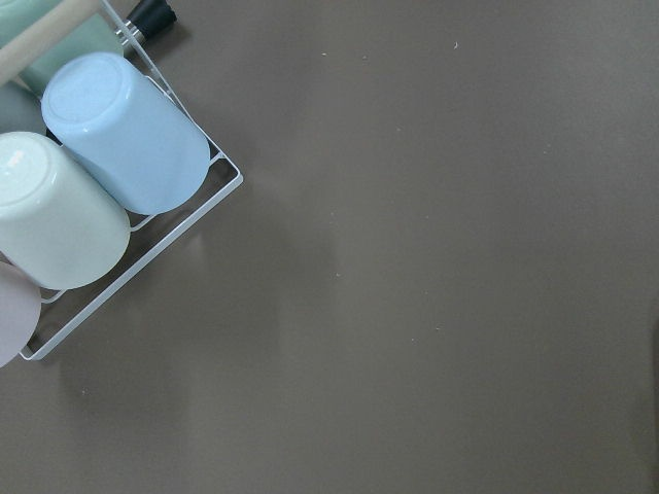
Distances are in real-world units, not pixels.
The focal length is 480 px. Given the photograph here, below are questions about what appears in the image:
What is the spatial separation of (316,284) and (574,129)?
0.846 ft

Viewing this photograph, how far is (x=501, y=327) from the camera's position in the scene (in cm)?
37.8

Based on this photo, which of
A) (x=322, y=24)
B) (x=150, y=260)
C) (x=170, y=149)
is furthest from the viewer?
(x=322, y=24)

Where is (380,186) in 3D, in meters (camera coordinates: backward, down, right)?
(-0.407, -0.054, 0.043)

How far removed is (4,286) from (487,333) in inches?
13.24

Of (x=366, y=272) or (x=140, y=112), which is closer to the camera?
(x=140, y=112)

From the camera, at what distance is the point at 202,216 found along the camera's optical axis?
0.41m

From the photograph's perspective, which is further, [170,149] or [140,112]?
[170,149]

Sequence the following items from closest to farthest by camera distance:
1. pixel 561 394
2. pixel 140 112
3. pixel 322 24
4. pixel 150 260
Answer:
pixel 140 112 → pixel 561 394 → pixel 150 260 → pixel 322 24

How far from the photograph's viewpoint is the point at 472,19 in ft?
1.44

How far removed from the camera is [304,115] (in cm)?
42.4

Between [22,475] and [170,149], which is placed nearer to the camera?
[170,149]

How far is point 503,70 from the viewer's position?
0.43m

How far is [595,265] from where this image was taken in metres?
0.39

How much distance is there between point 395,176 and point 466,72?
0.12 metres

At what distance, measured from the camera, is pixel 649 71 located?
1.378 ft

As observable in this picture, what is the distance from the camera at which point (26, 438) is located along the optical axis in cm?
37.5

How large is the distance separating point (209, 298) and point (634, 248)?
348mm

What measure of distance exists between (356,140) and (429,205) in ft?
0.28

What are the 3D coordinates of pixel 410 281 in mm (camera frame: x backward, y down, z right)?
(-389, 26, 65)

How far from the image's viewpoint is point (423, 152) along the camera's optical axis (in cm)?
41.2

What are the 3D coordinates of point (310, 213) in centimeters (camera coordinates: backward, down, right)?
(-40.4, -3.1, -1.7)

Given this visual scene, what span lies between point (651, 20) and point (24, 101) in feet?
1.71
